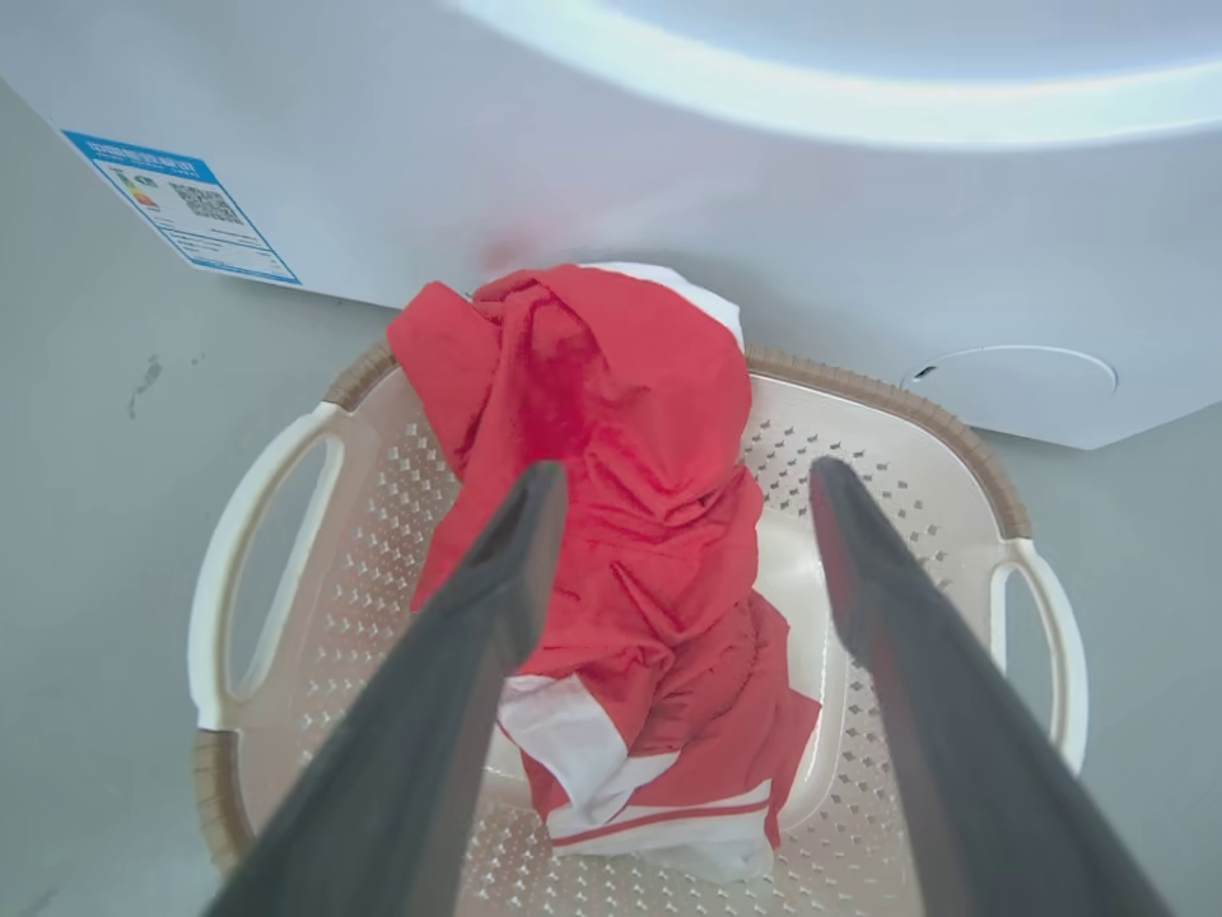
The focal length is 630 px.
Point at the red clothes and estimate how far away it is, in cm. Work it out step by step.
Location: (616, 508)
Opposite edges: (534, 269), (658, 856)
Size in the image = √((658 - 534)² + (856 - 269)²) = 600 px
Real size ≈ 26.9 cm
Depth = focal length × real size / size in the image = 630 × 26.9 / 600 = 28.2 cm
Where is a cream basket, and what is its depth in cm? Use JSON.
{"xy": [270, 473], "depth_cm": 21.3}
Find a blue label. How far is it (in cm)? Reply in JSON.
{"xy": [182, 204], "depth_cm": 32.6}
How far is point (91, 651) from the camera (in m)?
0.326
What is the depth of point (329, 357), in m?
0.391
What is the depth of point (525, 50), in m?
0.209
